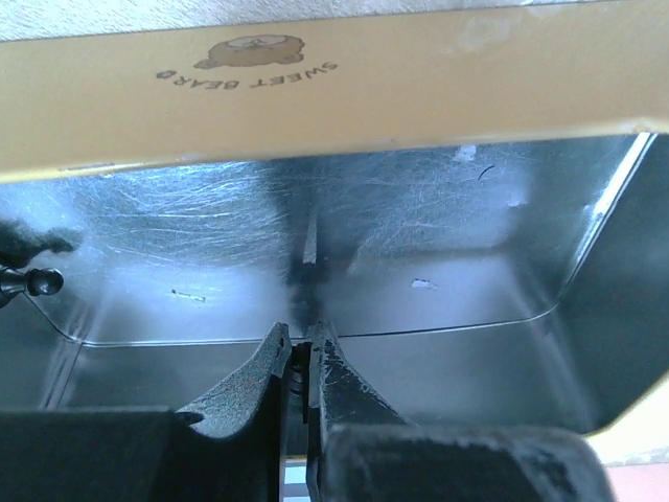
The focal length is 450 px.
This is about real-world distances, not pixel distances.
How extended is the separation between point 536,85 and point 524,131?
0.046 feet

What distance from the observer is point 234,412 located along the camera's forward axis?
2.89 inches

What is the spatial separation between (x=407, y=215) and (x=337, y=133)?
2.40 inches

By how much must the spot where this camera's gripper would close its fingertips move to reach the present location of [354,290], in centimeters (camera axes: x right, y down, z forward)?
(1.6, -1.3, 0.3)

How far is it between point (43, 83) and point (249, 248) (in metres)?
0.067

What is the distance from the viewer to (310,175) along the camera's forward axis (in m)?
0.117

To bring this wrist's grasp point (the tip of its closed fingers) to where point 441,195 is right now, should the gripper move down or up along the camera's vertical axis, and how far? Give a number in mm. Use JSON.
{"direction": "up", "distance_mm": 41}

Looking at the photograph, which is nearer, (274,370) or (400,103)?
(400,103)

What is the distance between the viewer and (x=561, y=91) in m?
0.077

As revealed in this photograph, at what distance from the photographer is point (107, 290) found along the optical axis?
0.489 feet

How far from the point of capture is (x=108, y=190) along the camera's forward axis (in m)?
0.119

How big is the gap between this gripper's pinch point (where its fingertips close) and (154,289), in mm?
53

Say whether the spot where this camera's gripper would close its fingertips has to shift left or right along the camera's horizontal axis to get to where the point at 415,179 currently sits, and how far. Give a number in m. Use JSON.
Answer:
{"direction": "right", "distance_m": 0.030}

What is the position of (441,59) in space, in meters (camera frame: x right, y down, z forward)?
(0.020, -0.036, 0.084)

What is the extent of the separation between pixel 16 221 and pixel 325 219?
88 millimetres

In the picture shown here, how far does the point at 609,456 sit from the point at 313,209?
317 millimetres

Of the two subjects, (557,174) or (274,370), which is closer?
(274,370)

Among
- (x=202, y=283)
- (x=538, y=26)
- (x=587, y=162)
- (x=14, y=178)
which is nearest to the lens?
(x=14, y=178)

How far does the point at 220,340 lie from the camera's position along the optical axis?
17.2 cm

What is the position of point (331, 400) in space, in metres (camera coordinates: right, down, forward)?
(-0.001, 0.027, 0.082)

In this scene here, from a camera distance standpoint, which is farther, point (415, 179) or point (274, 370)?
point (415, 179)

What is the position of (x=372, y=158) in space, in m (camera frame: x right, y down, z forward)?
(0.009, -0.023, 0.113)

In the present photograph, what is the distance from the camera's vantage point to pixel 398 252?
0.455 ft

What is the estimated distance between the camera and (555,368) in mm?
157

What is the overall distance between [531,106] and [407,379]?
0.370ft

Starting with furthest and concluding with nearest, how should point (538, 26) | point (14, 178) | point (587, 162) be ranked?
1. point (587, 162)
2. point (538, 26)
3. point (14, 178)

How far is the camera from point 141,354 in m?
0.170
